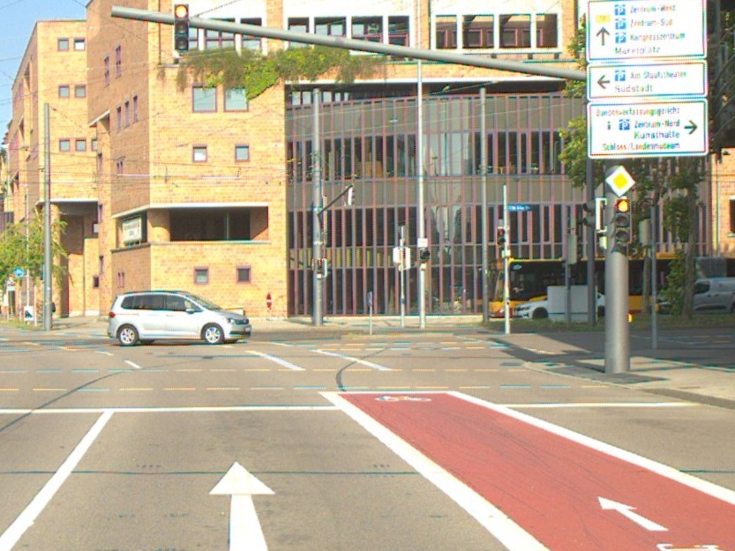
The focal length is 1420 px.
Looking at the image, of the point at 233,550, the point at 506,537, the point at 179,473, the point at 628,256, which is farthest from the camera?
the point at 628,256

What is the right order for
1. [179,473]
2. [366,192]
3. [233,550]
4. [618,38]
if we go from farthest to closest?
[366,192] → [618,38] → [179,473] → [233,550]

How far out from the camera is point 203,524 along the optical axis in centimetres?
922

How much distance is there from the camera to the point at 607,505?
1032 cm

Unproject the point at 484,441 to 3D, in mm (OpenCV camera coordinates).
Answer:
(1183, 1604, 14514)

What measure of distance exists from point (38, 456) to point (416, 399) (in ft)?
26.6

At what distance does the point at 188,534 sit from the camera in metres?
8.95

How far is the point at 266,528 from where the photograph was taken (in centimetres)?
919

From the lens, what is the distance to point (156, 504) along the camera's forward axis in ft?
33.9

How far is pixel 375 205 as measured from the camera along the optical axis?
7965cm

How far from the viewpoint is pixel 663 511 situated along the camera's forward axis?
10.2 metres

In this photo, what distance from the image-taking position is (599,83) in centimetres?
2762

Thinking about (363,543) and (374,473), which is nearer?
(363,543)

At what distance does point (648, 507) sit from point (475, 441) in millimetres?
4542

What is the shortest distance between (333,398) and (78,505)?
10.4 meters

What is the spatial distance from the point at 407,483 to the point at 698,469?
2.74m

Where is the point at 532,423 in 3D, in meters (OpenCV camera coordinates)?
(1.90, 1.64, 16.67)

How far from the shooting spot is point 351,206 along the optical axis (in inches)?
3157

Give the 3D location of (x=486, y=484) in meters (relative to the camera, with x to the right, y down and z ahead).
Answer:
(0.94, 1.58, 11.36)

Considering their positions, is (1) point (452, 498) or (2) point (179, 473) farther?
(2) point (179, 473)

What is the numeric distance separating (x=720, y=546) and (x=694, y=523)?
883 millimetres

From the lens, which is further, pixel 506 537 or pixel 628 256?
pixel 628 256

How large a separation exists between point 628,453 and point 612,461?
2.43 ft
